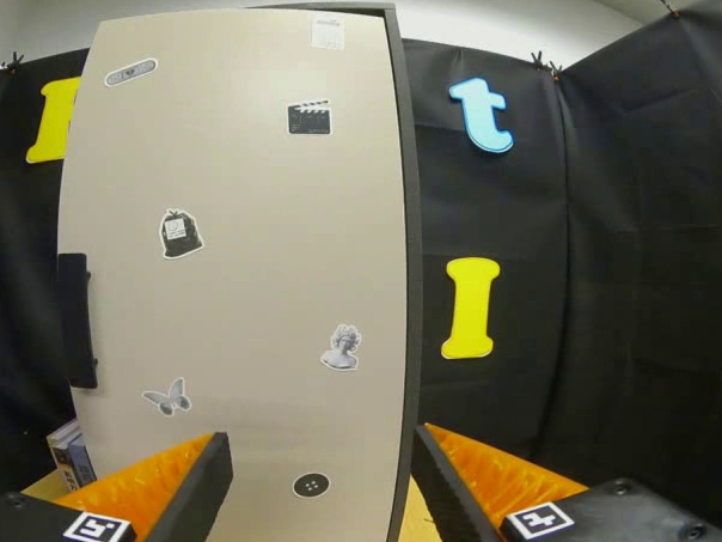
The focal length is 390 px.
What's the straight distance from the clapperboard @ <310, 117> over to the bust @ <341, 348>, in meters? Leave out the unit.
0.263
Who's closer to the camera, the clapperboard @ <310, 117> or the surface at <28, 46>?
clapperboard @ <310, 117>
Now find how far the cabinet door @ <248, 276> is from the small white label @ <328, 34>. Report lengths in meters. Leave out the unit.
0.316
Compute the depth of the small white label @ <328, 34> in camera coordinates. Report lengths in meters. Leave out the unit.
0.353
Camera-to-bust @ <341, 348> range, in meters? Leave out the unit.
0.370
What's the camera depth reading for the butterfly @ <167, 399>, in meters? Leave out the unit.
0.331
